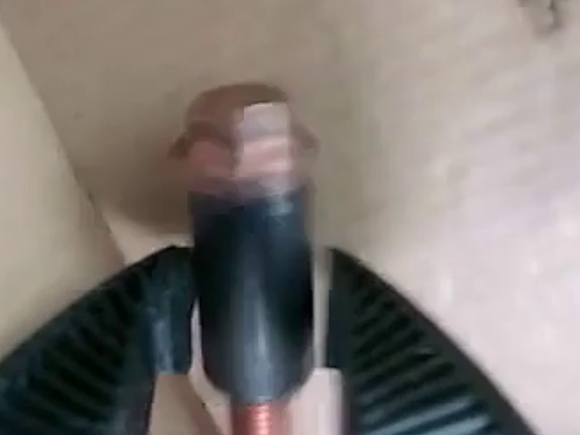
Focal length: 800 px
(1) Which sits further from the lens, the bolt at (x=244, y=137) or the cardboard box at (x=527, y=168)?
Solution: the cardboard box
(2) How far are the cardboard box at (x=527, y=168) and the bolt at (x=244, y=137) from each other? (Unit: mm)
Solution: 66 mm
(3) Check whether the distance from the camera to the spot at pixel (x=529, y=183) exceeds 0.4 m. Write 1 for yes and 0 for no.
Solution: 0
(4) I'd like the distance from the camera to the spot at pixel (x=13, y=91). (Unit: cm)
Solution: 13.9 cm
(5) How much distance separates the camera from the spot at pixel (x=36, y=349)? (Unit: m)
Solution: 0.102 m
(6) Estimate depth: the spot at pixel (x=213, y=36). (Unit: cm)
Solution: 14.4 cm
